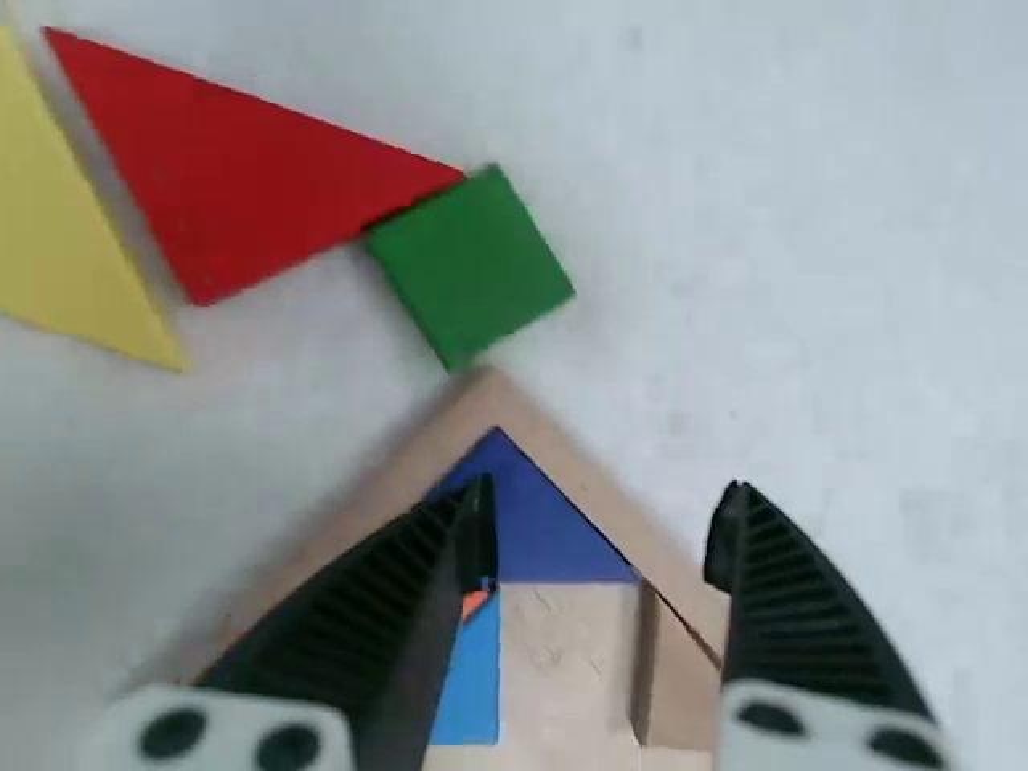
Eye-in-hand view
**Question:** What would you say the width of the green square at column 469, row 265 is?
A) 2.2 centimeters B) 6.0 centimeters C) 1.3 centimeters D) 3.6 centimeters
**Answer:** D

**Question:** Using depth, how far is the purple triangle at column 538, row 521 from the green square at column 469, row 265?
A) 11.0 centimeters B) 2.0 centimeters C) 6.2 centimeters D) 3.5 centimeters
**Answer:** C

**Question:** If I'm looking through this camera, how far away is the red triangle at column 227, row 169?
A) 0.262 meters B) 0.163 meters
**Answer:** B

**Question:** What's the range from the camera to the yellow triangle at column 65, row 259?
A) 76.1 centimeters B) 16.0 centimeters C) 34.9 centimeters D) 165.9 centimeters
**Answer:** B

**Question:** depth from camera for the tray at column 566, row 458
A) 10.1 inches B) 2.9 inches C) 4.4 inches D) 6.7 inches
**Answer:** D

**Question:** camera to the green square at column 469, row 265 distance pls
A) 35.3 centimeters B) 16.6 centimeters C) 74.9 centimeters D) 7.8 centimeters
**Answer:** B

